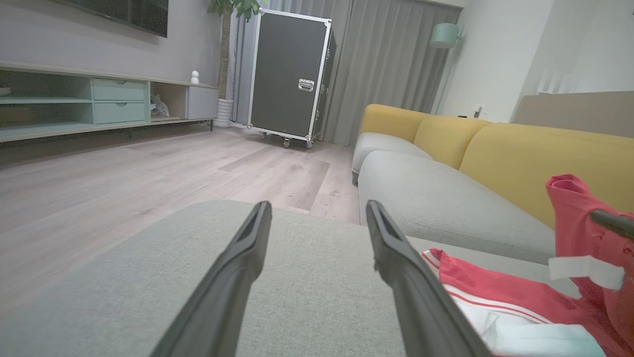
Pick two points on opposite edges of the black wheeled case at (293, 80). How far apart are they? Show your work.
Physical size ~ 73.7 cm
Endpoints: (253, 74), (323, 86)
Apparent size = sqrt((323 - 253)**2 + (86 - 74)**2) = 71 px
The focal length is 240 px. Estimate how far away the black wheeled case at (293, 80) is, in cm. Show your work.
Depth = focal length * physical size / apparent size = 240 * 73.7 / 71 = 249.1 cm
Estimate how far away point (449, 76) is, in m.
3.04
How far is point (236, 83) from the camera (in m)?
3.52
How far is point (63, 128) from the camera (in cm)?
131.4
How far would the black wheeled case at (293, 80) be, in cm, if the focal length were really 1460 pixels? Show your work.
Depth = focal length * physical size / apparent size = 1460 * 73.7 / 71 = 1515.5 cm
